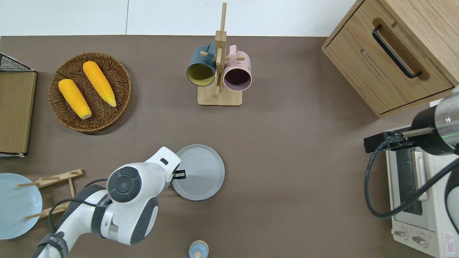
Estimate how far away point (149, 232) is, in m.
0.566
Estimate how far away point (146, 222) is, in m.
0.525
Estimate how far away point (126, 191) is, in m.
0.487
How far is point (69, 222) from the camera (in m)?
0.494
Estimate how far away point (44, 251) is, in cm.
43.8
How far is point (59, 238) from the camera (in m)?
0.465
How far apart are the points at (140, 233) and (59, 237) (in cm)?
14.4
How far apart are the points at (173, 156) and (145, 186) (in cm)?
15.1
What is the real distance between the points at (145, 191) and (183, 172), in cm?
24.7
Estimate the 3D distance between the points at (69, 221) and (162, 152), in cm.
24.3
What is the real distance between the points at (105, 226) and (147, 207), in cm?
8.8
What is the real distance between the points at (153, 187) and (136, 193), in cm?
5.8
